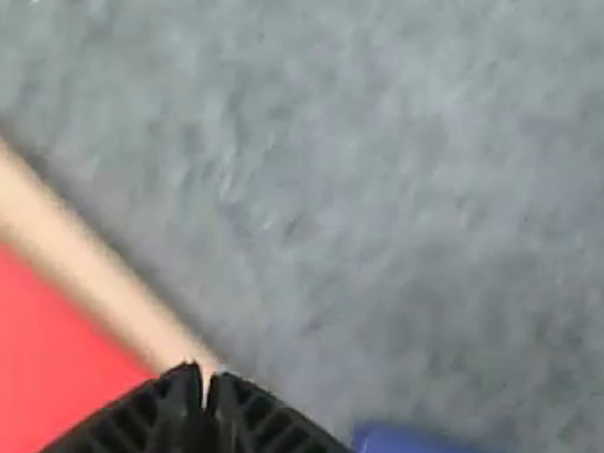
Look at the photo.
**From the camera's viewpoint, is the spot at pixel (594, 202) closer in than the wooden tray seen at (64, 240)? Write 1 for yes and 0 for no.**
0

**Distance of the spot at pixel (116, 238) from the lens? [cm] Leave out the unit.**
20.7

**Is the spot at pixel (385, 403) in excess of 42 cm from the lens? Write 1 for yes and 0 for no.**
0

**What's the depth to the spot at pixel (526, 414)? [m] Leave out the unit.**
0.234

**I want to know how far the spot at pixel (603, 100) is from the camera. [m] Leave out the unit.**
0.235

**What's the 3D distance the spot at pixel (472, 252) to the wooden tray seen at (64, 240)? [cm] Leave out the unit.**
11.0

